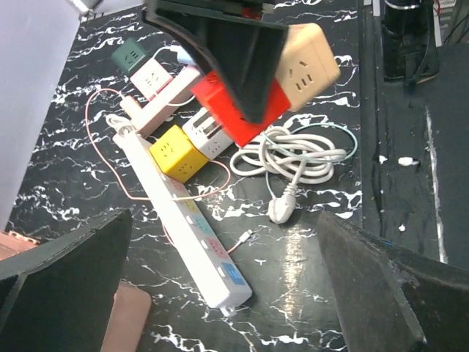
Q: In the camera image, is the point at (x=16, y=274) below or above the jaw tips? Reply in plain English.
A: In the camera image, the point at (x=16, y=274) is below the jaw tips.
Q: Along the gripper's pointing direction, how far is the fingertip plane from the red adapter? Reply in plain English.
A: It's 147 mm.
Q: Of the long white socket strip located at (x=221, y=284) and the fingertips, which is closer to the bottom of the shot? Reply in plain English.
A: The long white socket strip located at (x=221, y=284) is nearer the bottom of the shot than the fingertips.
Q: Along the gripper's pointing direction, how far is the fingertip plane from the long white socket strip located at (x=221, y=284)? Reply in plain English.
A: It's 59 mm.
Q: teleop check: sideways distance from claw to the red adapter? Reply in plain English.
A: Just about 14 mm to the left.
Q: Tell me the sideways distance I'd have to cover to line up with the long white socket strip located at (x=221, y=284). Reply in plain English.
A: Should be 5 mm to the left.
